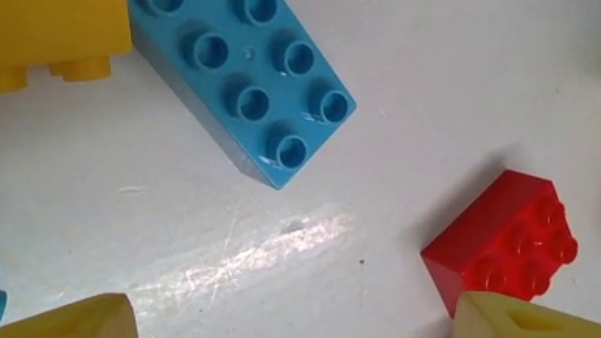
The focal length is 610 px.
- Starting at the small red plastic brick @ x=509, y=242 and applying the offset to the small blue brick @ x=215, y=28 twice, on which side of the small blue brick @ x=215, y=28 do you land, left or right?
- left
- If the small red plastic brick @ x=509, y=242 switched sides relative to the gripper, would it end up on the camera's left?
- yes
